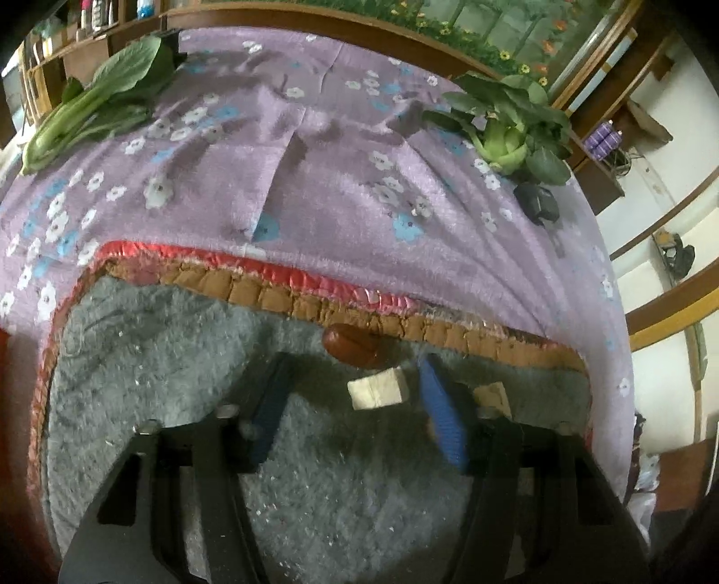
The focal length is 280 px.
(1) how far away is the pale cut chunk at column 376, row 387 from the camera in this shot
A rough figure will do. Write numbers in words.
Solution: One hundred six millimetres.
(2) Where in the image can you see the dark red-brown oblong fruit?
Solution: column 353, row 345
